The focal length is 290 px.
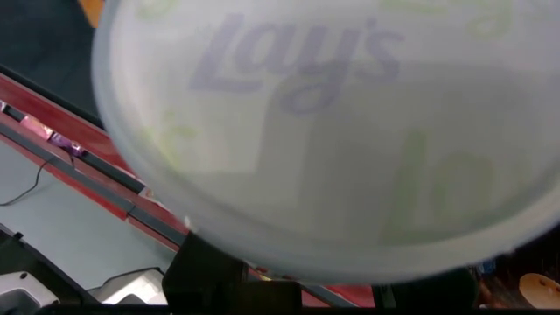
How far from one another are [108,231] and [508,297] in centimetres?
125.1

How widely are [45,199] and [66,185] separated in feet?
0.319

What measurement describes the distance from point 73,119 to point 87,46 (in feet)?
0.395

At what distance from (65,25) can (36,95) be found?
129 mm

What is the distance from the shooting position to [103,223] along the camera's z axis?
113.8 centimetres

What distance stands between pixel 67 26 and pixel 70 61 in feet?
0.245

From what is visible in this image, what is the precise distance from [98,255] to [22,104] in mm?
932

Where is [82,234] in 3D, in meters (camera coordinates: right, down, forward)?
(-0.763, 0.301, 1.125)

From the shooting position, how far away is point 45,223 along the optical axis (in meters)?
1.146

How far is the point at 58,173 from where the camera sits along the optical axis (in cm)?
117.9

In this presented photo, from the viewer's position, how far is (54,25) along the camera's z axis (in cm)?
40.1

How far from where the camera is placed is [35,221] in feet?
3.776

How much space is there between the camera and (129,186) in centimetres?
72.9

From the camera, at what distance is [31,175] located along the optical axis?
4.032 feet

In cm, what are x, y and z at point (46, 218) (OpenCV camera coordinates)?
(-92.5, 24.1, 115.4)

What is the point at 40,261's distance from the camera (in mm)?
397

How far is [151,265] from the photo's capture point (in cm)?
108.1

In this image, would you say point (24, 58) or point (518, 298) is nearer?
point (518, 298)

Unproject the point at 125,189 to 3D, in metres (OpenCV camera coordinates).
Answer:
(-0.385, 0.080, 0.729)
